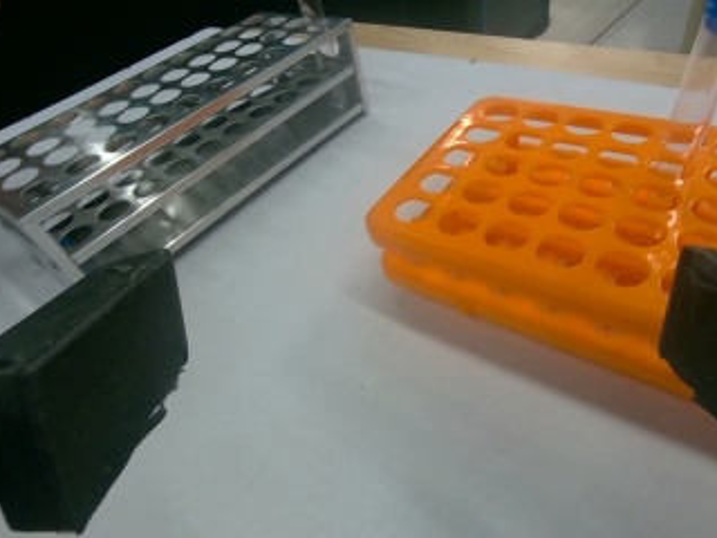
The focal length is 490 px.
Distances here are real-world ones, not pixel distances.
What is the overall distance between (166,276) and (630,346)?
0.523 feet

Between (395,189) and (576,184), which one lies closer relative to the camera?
(576,184)

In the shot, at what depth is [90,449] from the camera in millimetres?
67

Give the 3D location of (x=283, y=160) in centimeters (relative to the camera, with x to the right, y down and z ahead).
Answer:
(-5.2, -7.6, 34.3)

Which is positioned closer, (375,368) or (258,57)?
(375,368)

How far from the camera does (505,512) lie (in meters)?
0.166

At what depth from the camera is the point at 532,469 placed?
0.174 metres

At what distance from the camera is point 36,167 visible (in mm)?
270

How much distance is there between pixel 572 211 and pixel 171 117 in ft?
0.723

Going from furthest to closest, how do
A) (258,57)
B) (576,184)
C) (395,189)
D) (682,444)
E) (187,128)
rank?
(258,57) > (187,128) > (395,189) > (576,184) > (682,444)

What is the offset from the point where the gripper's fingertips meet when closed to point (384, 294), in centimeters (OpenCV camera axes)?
(-0.2, 0.7, 13.9)

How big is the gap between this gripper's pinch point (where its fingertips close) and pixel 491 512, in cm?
10.1

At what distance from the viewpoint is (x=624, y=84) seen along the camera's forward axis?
1.137 ft

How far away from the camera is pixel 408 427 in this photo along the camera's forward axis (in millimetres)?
197

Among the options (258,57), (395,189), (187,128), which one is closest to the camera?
(395,189)

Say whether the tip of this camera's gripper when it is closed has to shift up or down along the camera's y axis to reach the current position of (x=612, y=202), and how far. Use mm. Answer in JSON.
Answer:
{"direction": "up", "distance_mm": 33}

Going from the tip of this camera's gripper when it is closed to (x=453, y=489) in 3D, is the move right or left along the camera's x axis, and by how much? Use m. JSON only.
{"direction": "right", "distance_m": 0.019}

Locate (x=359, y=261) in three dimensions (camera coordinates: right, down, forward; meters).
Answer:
(0.001, -0.004, 0.273)

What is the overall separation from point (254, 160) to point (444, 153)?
144 millimetres

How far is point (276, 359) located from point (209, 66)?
0.209m

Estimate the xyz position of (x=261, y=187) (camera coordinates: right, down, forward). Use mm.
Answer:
(-68, -57, 346)

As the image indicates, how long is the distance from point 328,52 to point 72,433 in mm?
335

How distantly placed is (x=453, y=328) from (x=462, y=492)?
74mm

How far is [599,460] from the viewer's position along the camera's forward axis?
170 millimetres

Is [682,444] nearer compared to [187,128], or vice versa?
[682,444]

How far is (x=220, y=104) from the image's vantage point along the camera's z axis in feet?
0.955

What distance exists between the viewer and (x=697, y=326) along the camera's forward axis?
0.242 feet
